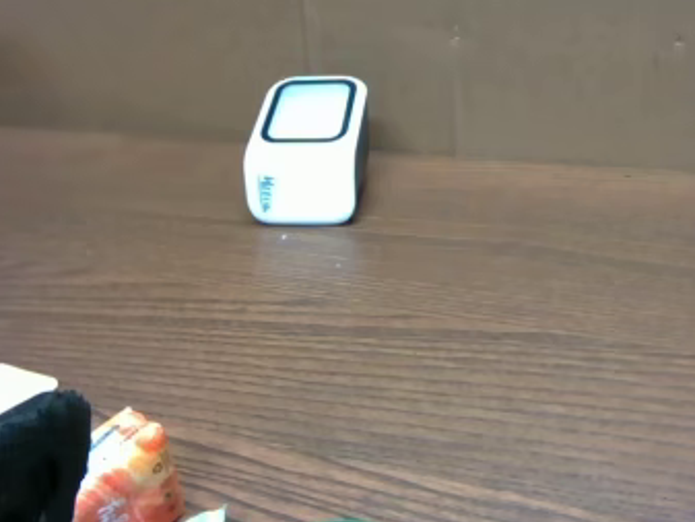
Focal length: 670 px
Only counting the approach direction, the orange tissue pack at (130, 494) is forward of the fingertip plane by 12.1 centimeters.
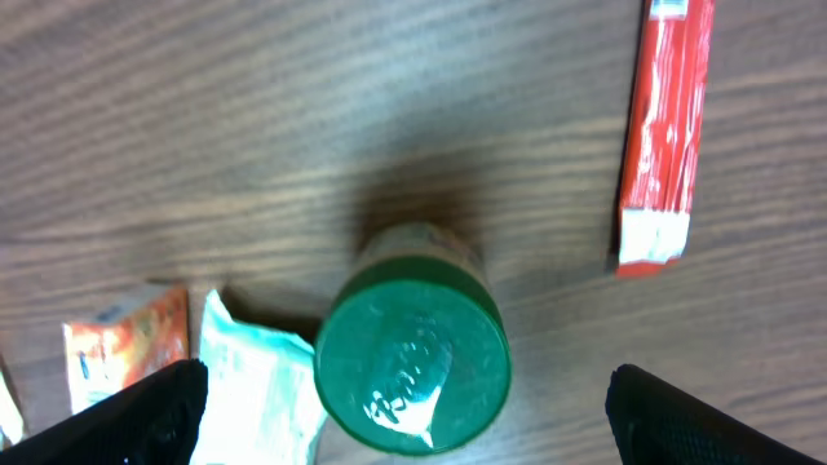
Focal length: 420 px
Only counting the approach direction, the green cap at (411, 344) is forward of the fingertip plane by 3.1 centimeters.
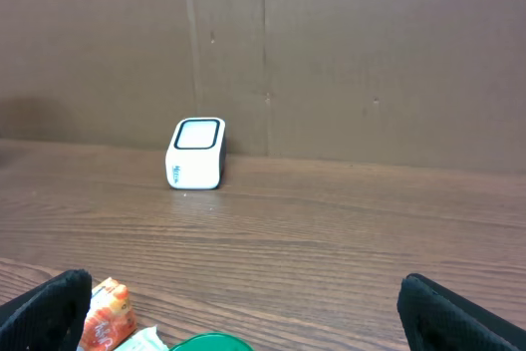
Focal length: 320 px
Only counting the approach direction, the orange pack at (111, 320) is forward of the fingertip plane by 12.1 centimeters.
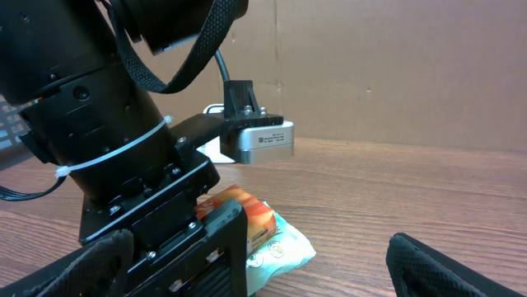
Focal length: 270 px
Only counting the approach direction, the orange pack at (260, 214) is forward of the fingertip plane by 9.0 centimeters.
